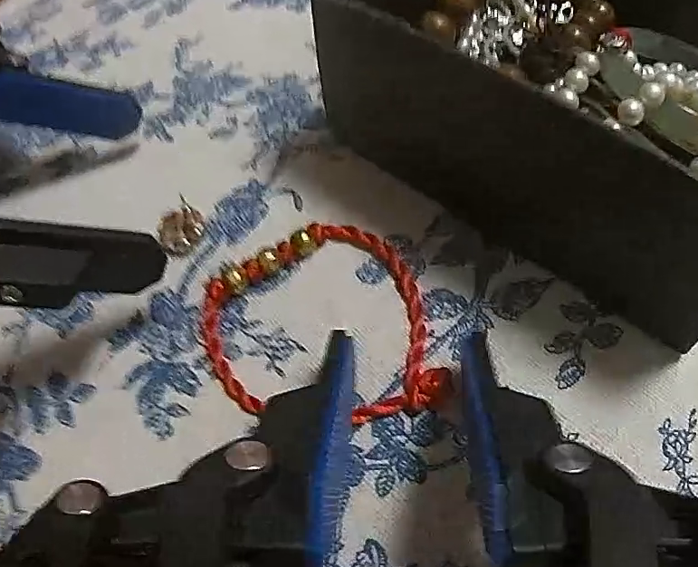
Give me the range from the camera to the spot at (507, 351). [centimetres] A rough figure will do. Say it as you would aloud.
Fourteen centimetres
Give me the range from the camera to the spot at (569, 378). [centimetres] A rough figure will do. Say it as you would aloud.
Thirteen centimetres
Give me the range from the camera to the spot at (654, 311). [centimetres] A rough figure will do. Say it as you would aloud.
Twelve centimetres
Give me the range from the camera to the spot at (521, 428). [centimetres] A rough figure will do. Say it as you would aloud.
Nine centimetres
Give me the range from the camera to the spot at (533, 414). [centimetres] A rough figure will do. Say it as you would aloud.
Nine centimetres
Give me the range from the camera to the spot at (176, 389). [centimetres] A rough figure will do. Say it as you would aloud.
Fourteen centimetres
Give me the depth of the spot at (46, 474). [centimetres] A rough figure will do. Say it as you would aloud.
Thirteen centimetres
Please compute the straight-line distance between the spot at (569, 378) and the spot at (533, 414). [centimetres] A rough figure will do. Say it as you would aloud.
Four centimetres
